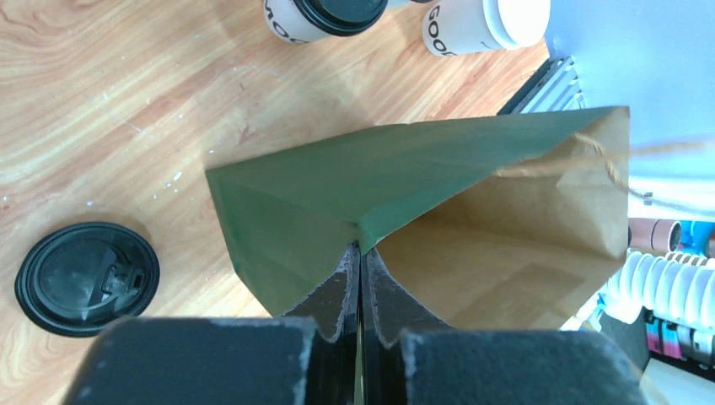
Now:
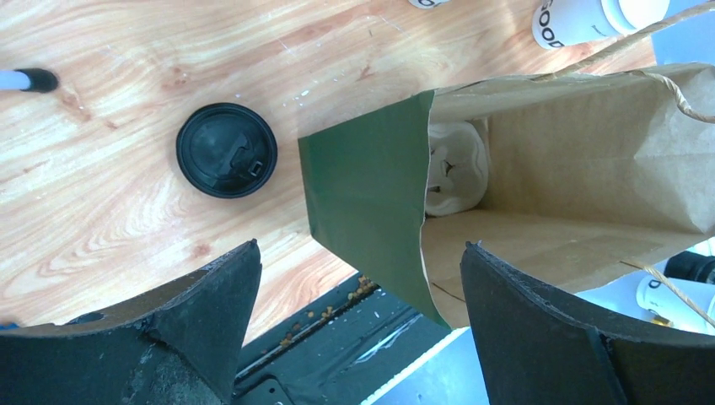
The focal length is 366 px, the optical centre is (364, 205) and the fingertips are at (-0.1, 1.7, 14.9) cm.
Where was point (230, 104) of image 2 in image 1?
[81, 223]
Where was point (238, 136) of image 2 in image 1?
[104, 253]
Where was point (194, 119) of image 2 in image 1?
[35, 253]
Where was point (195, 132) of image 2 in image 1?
[41, 269]
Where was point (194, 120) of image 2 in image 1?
[36, 254]
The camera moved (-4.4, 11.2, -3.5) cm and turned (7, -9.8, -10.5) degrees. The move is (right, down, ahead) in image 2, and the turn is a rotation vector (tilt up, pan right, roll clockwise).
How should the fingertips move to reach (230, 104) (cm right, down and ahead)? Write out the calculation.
Match in image 1: (81, 223)
Lens distortion: small
Corrected for the turn = (81, 223) rotated by (-7, 9.8, 10.5) degrees = (166, 222)
Parallax in y = 222 - 104 = 118 px
Pixels from centre = 222 - 205 = 17 px
Depth = (focal length × move down - pixels from centre × move ahead) / parallax = (366 × 11.2 - 17 × (-3.5)) / 118 = (4099.2 - (-59.5)) / 118 = 4158.7 / 118 = 35.2 cm
Right of the camera ≈ -13.0 cm
Down from the camera ≈ -9.9 cm
Offset = (right, down, depth) - fingertips = (-13.0, -9.9, 35.2) - (-0.1, 1.7, 14.9) = (-12.9, -11.6, 20.3) cm
Between the fingers? no
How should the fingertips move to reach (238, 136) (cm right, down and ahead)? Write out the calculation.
Match in image 1: (104, 253)
Lens distortion: small
Corrected for the turn = (104, 253) rotated by (-7, 9.8, 10.5) degrees = (178, 253)
Parallax in y = 253 - 136 = 117 px
Pixels from centre = 253 - 205 = 48 px
Depth = (focal length × move down - pixels from centre × move ahead) / parallax = (366 × 11.2 - 48 × (-3.5)) / 117 = (4099.2 - (-168)) / 117 = 4267.2 / 117 = 36.5 cm
Right of the camera = (x - centre x) × depth / focal length = (238 - 364) × 36.5 / 366 = -12.6 cm
Down from the camera = (y - centre y) × depth / focal length = (136 - 205) × 36.5 / 366 = -6.9 cm
Offset = (right, down, depth) - fingertips = (-12.6, -6.9, 36.5) - (-0.1, 1.7, 14.9) = (-12.5, -8.6, 21.6) cm
Between the fingers? no
